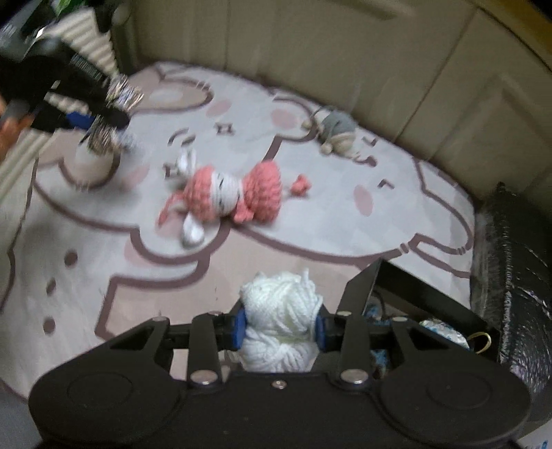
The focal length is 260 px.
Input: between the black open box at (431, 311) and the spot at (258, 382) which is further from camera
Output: The black open box at (431, 311).
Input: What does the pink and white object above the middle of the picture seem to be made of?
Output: It seems to be made of crocheted or knitted yarn.
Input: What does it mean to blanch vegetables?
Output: Boil briefly, then cool in ice water
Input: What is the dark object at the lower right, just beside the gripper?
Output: An open black box
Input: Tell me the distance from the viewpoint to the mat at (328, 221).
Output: 31.7 centimetres.
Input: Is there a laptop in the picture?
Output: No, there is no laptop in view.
